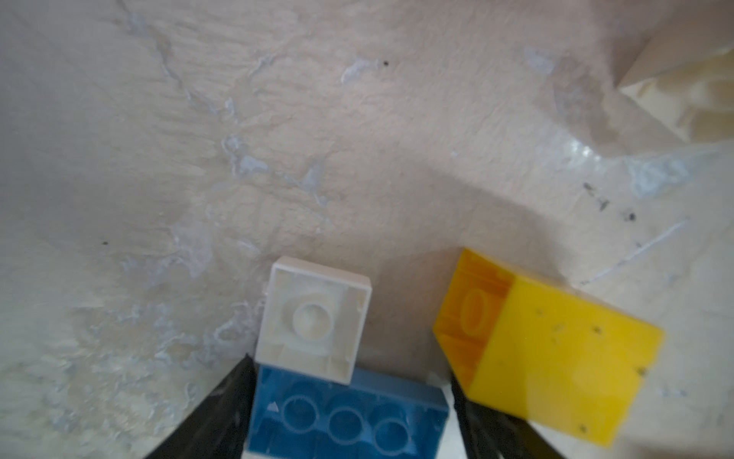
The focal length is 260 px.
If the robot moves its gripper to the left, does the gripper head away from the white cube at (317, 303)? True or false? False.
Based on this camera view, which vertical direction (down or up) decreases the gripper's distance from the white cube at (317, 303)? Up.
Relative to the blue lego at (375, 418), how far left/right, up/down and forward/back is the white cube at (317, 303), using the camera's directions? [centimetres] 1.9 centimeters left, 3.6 centimeters up and 0.3 centimeters back.
